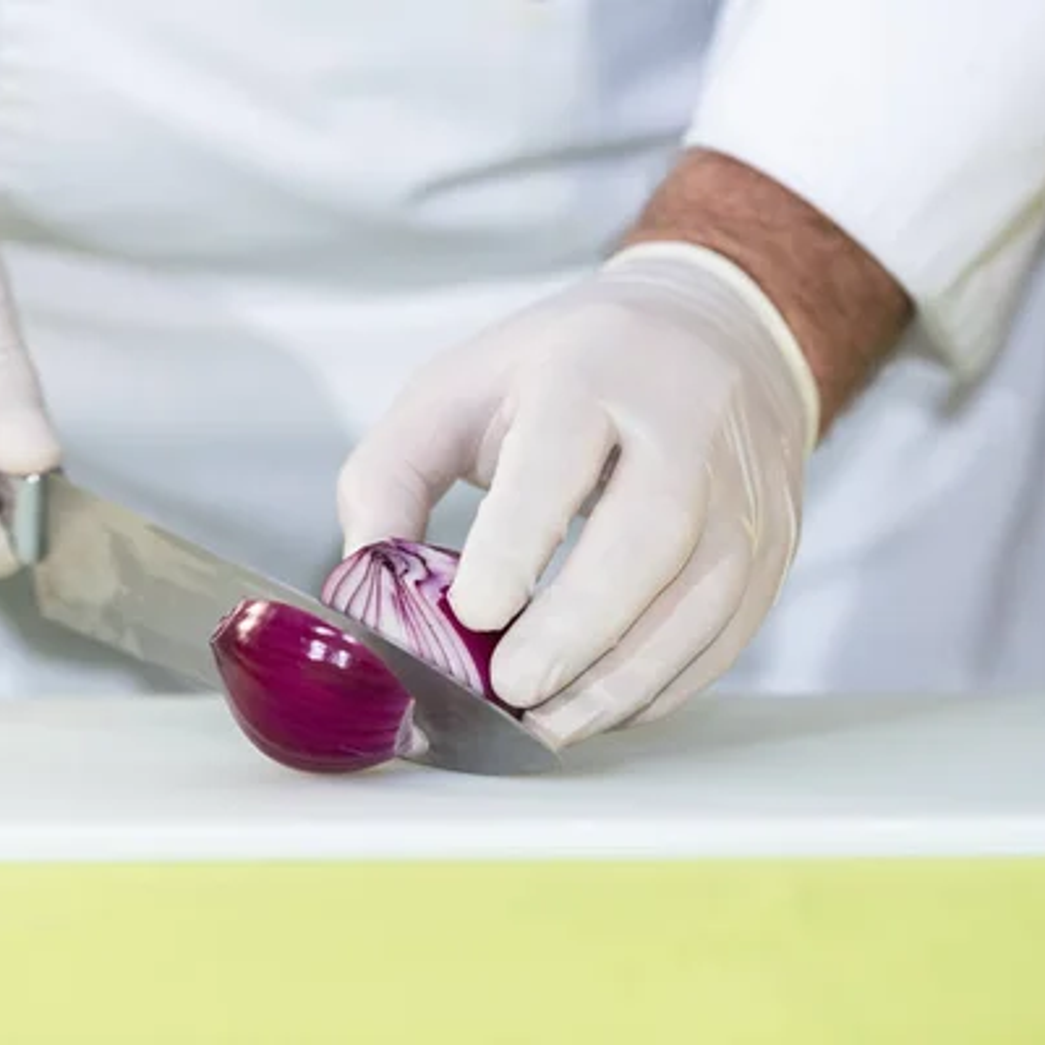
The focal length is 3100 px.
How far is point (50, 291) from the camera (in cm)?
116.7
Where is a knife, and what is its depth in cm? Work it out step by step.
Pixel: (194, 596)
Edges: (1, 513), (555, 764)
Size in the image = sqrt((555 - 1)^2 + (764 - 513)^2) = 608 px
True size ≈ 19.6 cm
Distance = focal length * true size / size in the image = 3100 * 19.6 / 608 = 99.9 cm
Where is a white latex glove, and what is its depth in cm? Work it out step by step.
Pixel: (643, 510)
Edges: (508, 698), (717, 254)
Size in the image = sqrt((717 - 508)^2 + (698 - 254)^2) = 491 px
True size ≈ 15.3 cm
Distance = focal length * true size / size in the image = 3100 * 15.3 / 491 = 96.6 cm
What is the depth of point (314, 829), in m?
0.899
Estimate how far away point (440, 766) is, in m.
0.956
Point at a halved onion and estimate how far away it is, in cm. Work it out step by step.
Pixel: (338, 672)
Edges: (236, 719), (450, 607)
Size in the image = sqrt((450 - 236)^2 + (719 - 607)^2) = 242 px
True size ≈ 7.2 cm
Distance = focal length * true size / size in the image = 3100 * 7.2 / 242 = 92.2 cm
